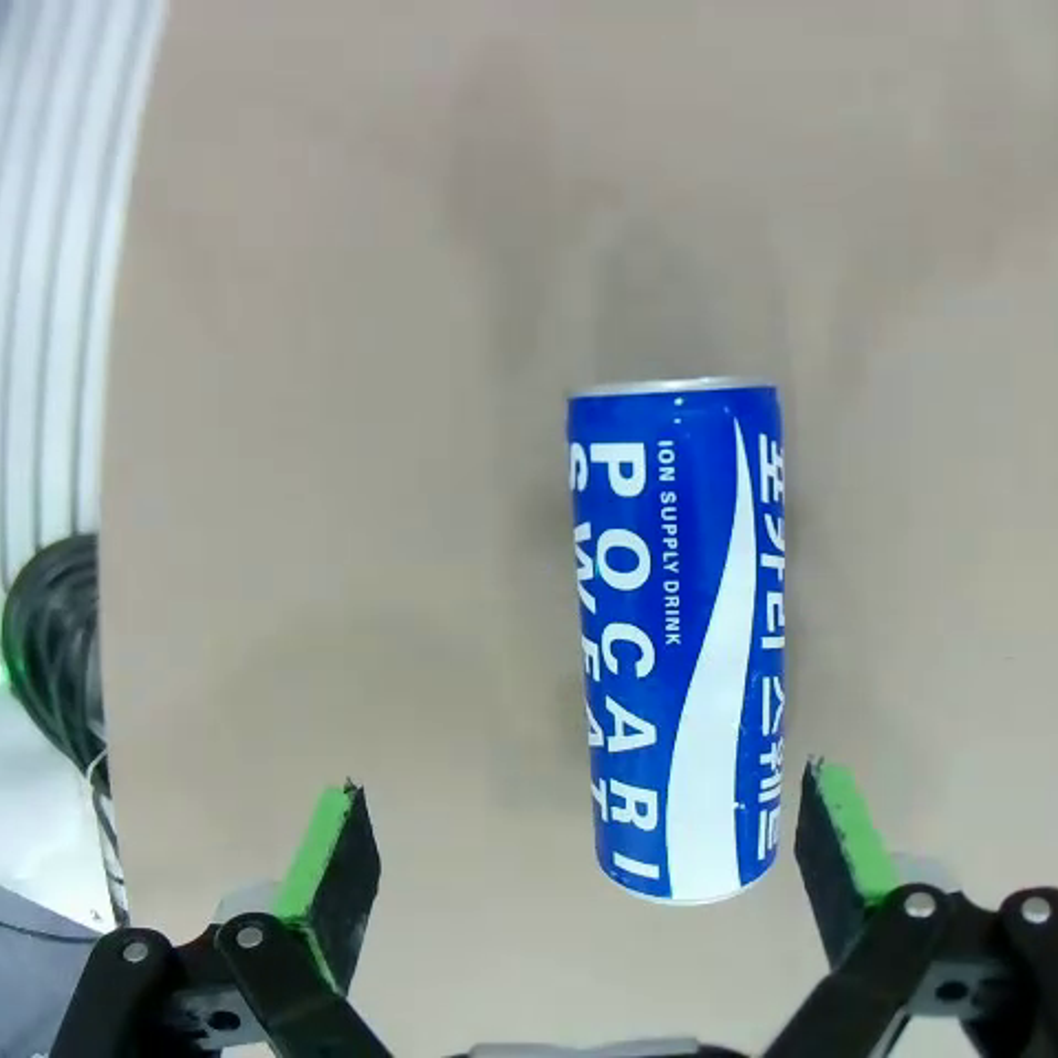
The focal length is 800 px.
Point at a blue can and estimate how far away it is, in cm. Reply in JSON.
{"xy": [675, 461], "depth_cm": 17.0}
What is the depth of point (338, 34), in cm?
20.8
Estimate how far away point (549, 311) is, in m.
0.22
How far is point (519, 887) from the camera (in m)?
0.26
